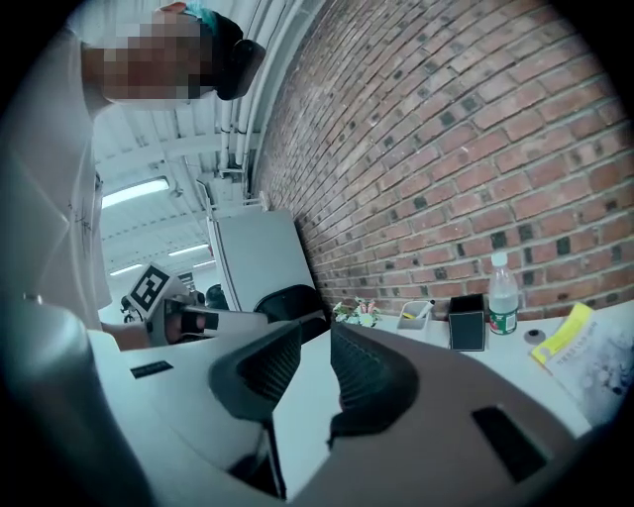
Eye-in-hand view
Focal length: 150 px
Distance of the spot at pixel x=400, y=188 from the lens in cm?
Maybe 45 cm.

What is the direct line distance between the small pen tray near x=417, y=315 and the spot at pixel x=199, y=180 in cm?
~280 cm

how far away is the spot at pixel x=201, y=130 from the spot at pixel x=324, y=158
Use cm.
181 cm

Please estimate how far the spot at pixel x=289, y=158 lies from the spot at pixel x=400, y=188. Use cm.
About 89 cm.

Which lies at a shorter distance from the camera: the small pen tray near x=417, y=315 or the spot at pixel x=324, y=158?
That would be the small pen tray near x=417, y=315.

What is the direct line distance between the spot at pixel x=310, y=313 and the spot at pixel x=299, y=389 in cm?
Around 56 cm, point to point.

